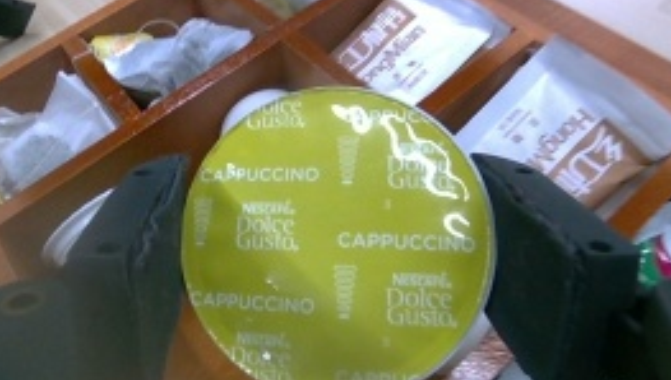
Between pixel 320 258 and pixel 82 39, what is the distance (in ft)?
0.577

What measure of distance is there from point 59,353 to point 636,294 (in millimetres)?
68

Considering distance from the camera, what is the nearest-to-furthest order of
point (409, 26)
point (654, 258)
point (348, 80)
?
point (654, 258) < point (348, 80) < point (409, 26)

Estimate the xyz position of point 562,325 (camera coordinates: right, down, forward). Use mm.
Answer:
(29, 17, 76)

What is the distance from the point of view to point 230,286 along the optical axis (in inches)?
3.38

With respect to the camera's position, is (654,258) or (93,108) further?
(93,108)

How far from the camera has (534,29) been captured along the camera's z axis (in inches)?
7.83

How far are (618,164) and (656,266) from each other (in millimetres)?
34

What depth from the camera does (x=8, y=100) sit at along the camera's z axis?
0.688 ft

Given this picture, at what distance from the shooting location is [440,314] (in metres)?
0.084

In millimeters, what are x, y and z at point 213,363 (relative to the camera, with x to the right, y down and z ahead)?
(-43, 60, 192)

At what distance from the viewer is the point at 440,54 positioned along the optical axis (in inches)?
8.33

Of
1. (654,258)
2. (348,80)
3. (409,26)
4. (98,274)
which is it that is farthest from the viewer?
(409,26)

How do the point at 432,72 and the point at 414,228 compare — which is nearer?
the point at 414,228

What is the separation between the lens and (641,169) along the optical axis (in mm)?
181

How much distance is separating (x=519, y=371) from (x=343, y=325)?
0.087 m

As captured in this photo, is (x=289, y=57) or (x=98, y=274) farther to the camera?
(x=289, y=57)

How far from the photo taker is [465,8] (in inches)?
8.33

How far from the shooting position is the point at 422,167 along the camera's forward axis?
3.41 inches

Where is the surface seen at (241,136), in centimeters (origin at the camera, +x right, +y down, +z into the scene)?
(-1.5, -0.9, 8.9)

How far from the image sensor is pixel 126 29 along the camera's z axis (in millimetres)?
228
